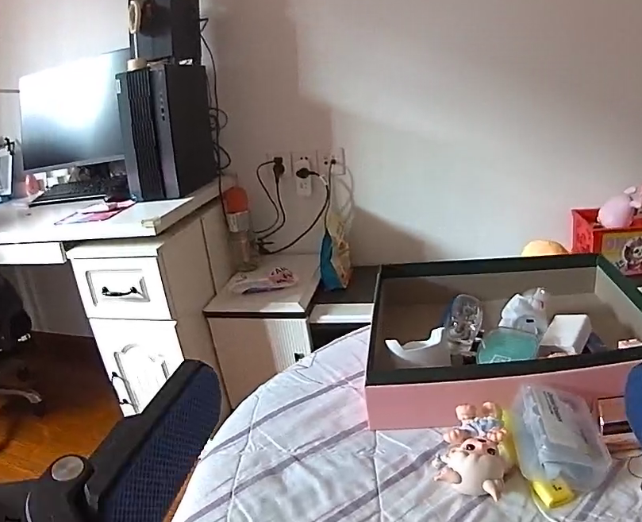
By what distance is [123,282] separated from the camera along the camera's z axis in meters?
1.166

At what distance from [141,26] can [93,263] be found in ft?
2.124

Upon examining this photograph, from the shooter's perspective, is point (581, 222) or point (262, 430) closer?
point (262, 430)

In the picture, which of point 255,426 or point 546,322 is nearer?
point 255,426

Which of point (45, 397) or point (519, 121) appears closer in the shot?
point (519, 121)

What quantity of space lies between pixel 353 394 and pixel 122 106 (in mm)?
1103

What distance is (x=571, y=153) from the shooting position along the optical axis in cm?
135.3

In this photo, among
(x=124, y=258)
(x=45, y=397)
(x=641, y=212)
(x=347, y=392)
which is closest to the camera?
(x=347, y=392)

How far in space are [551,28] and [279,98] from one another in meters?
0.880

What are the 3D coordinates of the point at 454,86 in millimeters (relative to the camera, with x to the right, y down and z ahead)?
(390, -526, 1366)

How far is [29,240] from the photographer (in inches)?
46.69

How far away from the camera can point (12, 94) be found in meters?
1.687

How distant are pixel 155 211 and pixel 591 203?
4.265 feet

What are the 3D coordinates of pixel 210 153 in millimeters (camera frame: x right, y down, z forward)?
(-350, -323, 1474)

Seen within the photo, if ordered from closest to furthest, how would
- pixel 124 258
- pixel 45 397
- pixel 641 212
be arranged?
pixel 124 258 < pixel 641 212 < pixel 45 397

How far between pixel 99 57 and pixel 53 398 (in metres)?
1.251

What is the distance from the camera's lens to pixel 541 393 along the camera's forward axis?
332 millimetres

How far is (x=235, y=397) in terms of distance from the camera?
1.439 m

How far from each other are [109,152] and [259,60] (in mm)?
577

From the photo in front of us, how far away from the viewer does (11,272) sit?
193.0cm

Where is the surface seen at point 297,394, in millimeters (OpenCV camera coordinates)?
(-24, 124, 447)

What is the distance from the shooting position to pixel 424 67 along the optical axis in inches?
53.77

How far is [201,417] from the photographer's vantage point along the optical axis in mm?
103
